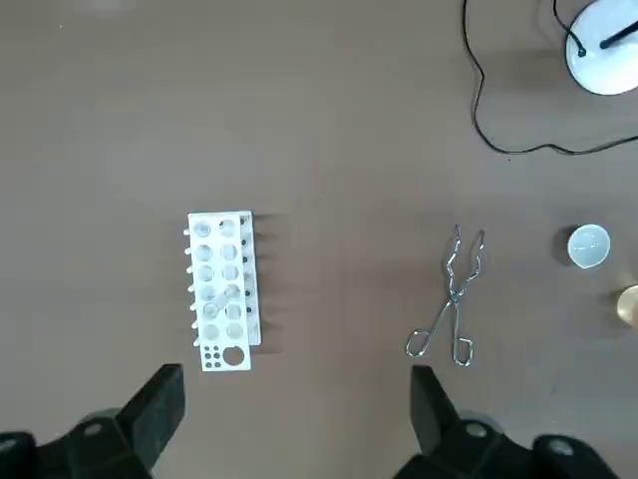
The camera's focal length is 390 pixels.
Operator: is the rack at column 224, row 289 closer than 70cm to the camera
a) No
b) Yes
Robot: b) Yes
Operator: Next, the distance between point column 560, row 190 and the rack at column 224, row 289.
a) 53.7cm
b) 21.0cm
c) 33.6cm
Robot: a) 53.7cm
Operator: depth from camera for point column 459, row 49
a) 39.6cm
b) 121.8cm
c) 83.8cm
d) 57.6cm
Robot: d) 57.6cm
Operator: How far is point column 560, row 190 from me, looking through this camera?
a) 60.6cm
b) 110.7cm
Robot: a) 60.6cm
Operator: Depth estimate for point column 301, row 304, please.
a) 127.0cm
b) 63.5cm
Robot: b) 63.5cm
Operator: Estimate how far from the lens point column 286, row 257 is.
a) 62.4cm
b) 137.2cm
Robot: a) 62.4cm
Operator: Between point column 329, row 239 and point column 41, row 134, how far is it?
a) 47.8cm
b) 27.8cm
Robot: a) 47.8cm
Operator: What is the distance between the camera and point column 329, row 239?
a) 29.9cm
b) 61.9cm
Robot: b) 61.9cm
